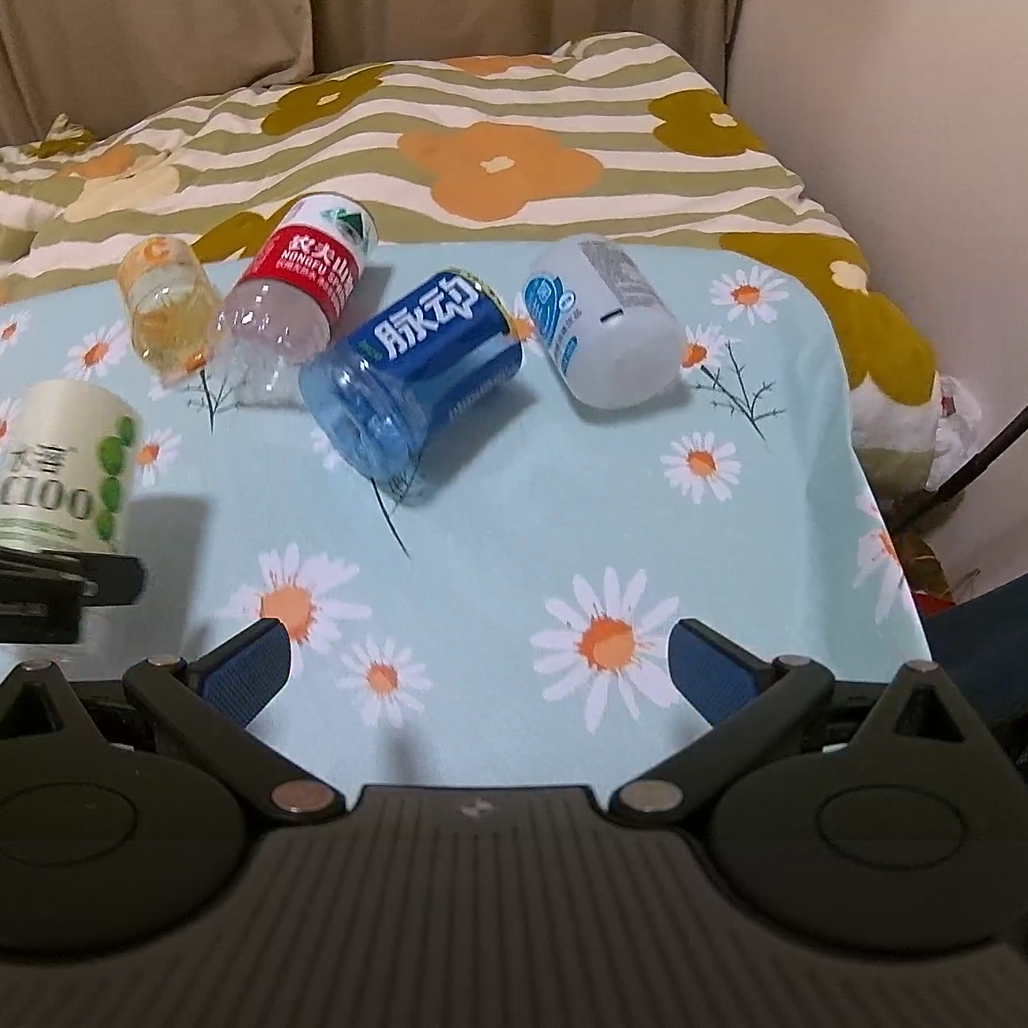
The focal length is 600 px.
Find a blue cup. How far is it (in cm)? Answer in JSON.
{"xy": [411, 378], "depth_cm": 23.4}
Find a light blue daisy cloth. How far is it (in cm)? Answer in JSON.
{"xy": [745, 552], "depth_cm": 24.0}
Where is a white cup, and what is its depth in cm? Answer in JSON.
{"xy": [602, 322], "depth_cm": 24.3}
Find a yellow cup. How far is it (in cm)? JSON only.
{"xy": [165, 302], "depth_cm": 28.5}
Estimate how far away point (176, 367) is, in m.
0.317
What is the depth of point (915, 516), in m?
0.511
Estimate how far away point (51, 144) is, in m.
1.123
